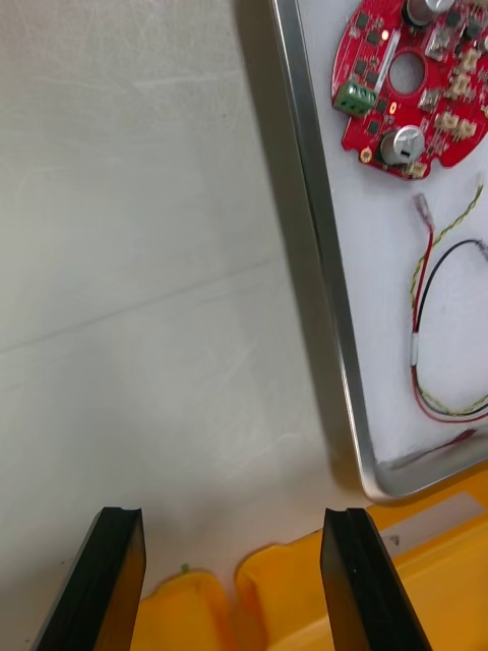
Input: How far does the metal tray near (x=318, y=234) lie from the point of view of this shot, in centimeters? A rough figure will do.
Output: 19 centimeters
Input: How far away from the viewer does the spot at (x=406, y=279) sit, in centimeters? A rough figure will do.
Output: 25 centimeters
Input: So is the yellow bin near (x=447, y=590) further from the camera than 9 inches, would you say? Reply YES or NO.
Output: YES
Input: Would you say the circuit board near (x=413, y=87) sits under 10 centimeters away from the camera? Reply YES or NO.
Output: NO
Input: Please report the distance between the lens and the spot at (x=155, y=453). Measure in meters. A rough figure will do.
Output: 0.24 meters
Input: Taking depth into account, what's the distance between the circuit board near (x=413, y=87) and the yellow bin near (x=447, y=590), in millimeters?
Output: 381 millimeters
